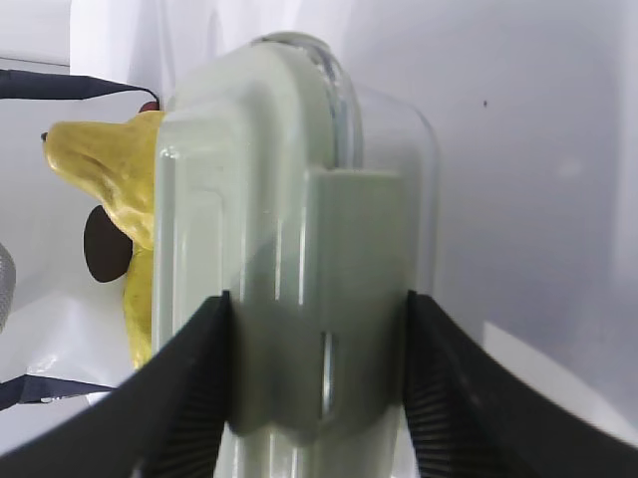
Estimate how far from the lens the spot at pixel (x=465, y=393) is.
0.076 meters
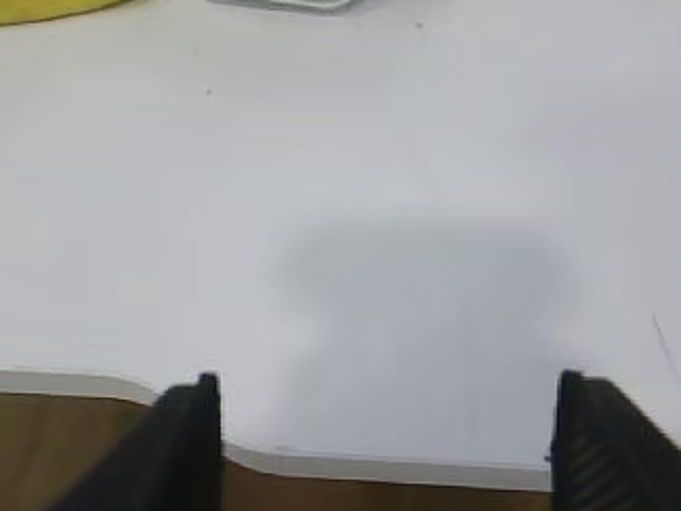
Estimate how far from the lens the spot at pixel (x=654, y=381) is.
0.340 meters
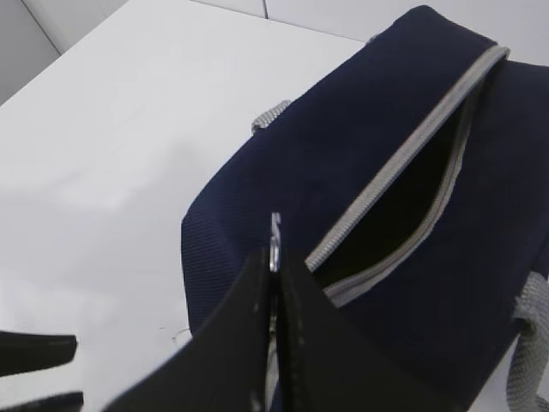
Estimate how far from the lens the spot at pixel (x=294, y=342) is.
0.075 meters
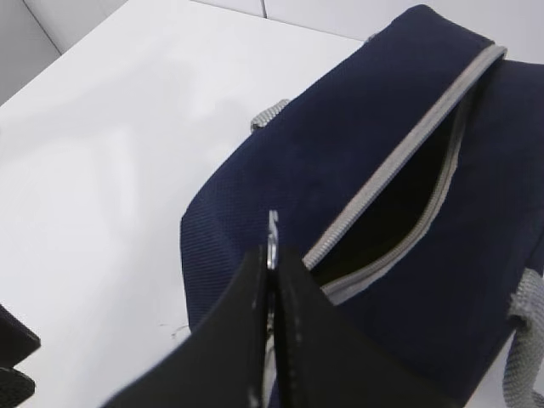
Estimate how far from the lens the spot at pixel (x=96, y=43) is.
0.646 meters
